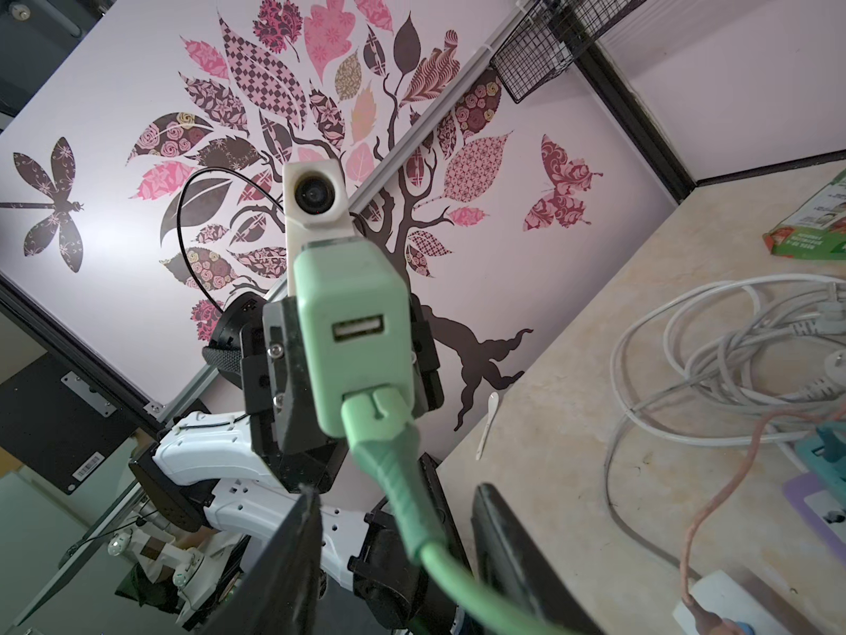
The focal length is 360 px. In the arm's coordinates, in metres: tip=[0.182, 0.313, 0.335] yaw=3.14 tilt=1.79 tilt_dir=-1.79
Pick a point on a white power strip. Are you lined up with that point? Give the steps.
White power strip: at (719, 593)
Going straight down, the gripper lands: below the image
Offset right in the image ≈ 0.057 m
Offset up in the image ≈ 0.134 m
Image right, in the arm's axes = (cos(yaw), sin(yaw)) = (cos(3.14), sin(3.14)) = (-1.000, 0.002)
Image up, in the arm's axes = (-sin(yaw), cos(yaw)) = (-0.002, -1.000)
Move = offset right × image right + offset up × image up = 0.057 × (-1.000, 0.002) + 0.134 × (-0.002, -1.000) = (-0.057, -0.134) m
New position = tip + move = (0.182, 0.313) + (-0.057, -0.134) = (0.125, 0.179) m
Distance to move = √((-0.057)² + (-0.134)²) = 0.146 m
Lined up (within 0.02 m)? 0.146 ≥ 0.02, so no
